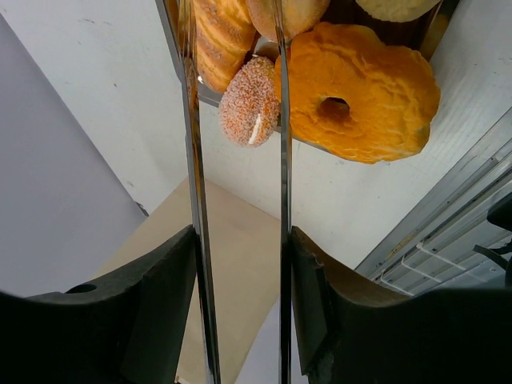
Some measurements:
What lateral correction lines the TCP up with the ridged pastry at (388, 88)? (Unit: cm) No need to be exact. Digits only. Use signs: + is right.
+9
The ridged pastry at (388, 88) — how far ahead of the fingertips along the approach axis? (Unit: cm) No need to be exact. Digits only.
10
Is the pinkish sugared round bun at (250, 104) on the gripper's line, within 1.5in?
No.
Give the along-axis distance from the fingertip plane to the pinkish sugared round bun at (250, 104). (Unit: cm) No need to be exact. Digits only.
18
